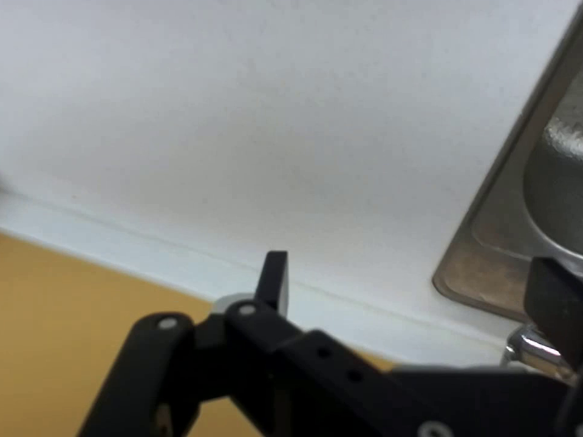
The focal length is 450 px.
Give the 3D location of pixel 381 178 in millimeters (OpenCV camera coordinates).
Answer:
(81, -37, 399)

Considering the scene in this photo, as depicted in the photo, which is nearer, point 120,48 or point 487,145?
point 487,145

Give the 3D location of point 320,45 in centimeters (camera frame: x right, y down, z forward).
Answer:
(2.3, -13.1, 33.8)

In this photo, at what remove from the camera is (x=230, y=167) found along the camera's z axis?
0.460 metres

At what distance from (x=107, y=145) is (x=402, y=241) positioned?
0.334m

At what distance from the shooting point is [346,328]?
1.704 feet

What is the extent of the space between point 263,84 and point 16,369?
41.9cm

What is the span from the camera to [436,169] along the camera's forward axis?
37.3 cm

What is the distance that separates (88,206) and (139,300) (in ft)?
0.471

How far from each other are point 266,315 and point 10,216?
24.66 inches

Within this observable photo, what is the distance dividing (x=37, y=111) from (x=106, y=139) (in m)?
0.082

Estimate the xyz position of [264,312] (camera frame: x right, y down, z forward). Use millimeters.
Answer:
(-7, 24, 115)

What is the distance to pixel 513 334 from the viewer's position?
1.309ft

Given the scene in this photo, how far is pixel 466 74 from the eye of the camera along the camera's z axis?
0.313 m

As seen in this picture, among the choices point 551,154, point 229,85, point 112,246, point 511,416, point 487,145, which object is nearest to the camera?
point 511,416

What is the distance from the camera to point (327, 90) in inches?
14.23

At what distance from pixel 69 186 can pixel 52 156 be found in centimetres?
4.5

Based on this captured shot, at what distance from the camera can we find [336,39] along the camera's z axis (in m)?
0.331

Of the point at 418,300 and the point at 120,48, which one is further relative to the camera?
the point at 418,300

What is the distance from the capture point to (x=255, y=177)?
1.496 ft

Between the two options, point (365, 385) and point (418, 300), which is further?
point (418, 300)

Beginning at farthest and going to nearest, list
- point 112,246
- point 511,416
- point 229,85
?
point 112,246 > point 229,85 > point 511,416

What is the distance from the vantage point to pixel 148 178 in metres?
0.516
